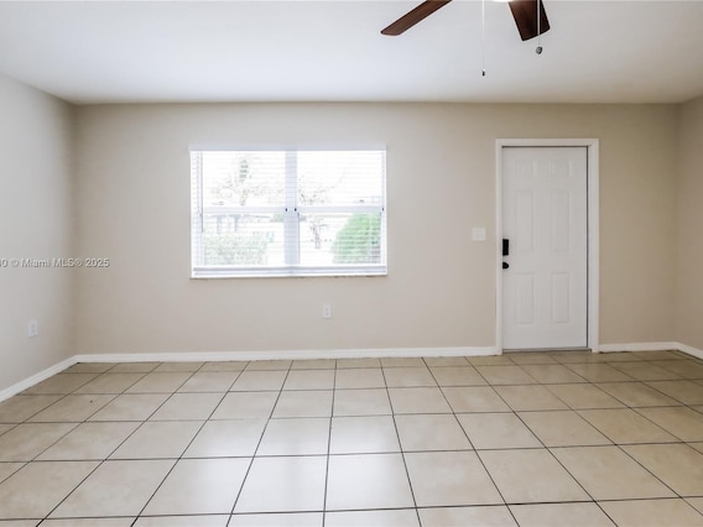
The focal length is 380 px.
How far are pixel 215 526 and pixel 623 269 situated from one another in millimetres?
4058

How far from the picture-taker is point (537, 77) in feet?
10.1

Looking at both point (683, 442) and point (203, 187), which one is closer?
point (683, 442)

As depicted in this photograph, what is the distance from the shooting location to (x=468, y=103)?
11.9 ft

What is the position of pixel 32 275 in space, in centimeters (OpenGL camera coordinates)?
(-260, -10, -308)

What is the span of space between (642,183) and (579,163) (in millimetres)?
645

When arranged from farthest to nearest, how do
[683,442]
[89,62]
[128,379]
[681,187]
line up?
[681,187] → [128,379] → [89,62] → [683,442]

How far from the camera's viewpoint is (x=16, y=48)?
2.46m

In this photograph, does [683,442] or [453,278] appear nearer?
[683,442]

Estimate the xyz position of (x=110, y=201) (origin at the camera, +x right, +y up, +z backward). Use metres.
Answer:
(-2.26, 0.58, -3.55)

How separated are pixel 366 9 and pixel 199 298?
9.05 ft

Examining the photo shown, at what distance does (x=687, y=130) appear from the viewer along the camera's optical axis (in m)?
3.69

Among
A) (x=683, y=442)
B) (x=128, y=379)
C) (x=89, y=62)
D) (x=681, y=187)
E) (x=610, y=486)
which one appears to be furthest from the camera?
(x=681, y=187)

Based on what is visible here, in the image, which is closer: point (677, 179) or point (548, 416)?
point (548, 416)

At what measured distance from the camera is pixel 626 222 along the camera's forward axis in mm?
3782

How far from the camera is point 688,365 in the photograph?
341cm

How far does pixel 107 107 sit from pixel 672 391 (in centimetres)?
528

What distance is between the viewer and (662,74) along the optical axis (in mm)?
3056

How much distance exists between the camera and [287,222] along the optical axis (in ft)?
12.0

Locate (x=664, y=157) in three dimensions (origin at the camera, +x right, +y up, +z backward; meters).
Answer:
(3.06, 1.04, -3.79)

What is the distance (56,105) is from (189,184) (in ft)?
4.18

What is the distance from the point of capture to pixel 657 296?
383 cm

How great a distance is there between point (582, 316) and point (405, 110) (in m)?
2.68
